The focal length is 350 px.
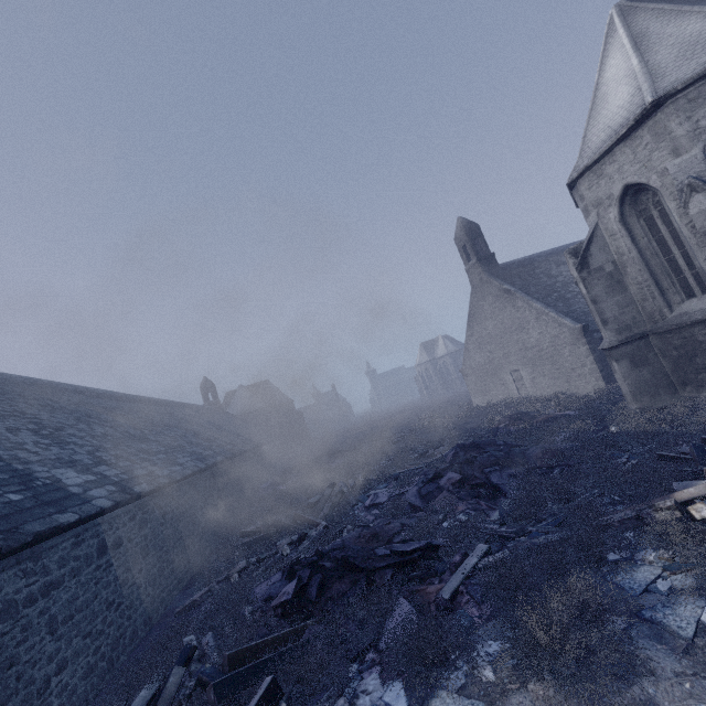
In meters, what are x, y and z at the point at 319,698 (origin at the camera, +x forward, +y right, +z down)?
(4.05, -0.39, 3.96)

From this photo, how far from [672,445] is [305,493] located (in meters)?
12.9

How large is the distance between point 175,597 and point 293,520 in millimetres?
3489

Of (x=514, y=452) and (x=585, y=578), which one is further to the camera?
(x=514, y=452)

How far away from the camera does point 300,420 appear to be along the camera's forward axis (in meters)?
55.7

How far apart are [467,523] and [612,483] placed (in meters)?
2.72

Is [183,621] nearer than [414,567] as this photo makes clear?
No

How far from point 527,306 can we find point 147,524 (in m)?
19.6

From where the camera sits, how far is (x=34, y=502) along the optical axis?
6.35 metres

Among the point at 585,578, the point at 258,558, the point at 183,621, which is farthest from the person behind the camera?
the point at 258,558

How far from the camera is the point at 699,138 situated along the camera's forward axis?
8.18 meters

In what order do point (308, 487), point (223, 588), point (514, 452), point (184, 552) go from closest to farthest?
1. point (223, 588)
2. point (514, 452)
3. point (184, 552)
4. point (308, 487)

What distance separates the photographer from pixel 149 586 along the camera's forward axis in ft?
27.1

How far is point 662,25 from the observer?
9.64m

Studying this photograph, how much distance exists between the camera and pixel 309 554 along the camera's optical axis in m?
7.60

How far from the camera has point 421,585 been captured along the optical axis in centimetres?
567

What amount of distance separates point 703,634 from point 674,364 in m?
9.00

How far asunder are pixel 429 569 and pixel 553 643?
250 cm

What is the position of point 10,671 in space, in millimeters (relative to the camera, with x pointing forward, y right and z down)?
(4672, -4533, 4212)

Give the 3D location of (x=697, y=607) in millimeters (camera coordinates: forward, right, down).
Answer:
(3379, 3300, 2434)

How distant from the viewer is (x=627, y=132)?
30.5ft

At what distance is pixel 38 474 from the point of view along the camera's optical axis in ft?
24.2

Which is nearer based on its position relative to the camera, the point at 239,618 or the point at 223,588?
the point at 239,618
